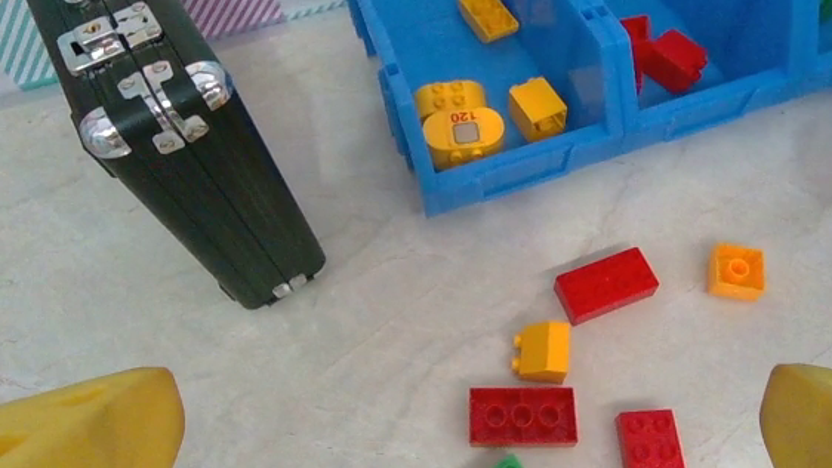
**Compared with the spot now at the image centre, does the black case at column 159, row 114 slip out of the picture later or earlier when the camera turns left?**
later

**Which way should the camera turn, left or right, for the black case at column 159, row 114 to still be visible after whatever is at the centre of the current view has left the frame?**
left

